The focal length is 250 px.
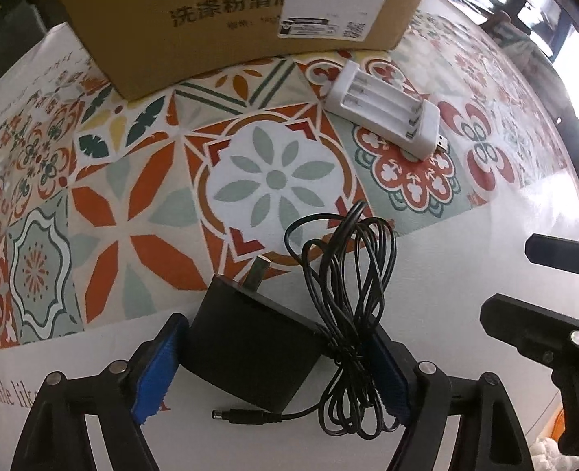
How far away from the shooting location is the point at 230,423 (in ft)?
0.337

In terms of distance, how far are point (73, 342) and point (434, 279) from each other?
0.741 feet

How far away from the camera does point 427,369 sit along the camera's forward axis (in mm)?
67

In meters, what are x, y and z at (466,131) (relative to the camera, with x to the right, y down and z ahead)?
(0.151, -0.090, 0.160)

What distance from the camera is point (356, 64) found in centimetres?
14.1

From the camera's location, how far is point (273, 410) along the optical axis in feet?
0.285

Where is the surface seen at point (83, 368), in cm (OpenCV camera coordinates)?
(-12.7, 8.1, 9.9)

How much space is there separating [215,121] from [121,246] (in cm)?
9.3

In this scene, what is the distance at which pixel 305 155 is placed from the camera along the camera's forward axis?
0.138 metres

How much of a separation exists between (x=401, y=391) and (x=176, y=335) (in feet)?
0.284

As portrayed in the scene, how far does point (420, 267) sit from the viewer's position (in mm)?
130

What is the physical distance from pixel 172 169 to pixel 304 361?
0.122 m

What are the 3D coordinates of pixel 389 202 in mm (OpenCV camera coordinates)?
(58, -19, 136)

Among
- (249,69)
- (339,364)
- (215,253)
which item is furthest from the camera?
(249,69)

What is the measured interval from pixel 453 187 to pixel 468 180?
21 millimetres

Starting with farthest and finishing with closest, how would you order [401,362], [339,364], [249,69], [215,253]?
[249,69] → [215,253] → [339,364] → [401,362]

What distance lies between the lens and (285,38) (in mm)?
137

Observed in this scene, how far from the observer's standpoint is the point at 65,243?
0.375 feet

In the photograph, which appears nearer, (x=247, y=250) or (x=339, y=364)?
(x=339, y=364)

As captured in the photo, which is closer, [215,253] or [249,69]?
[215,253]

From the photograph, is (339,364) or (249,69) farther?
(249,69)

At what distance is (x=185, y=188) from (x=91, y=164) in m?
0.082

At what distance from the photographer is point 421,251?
13.2 centimetres
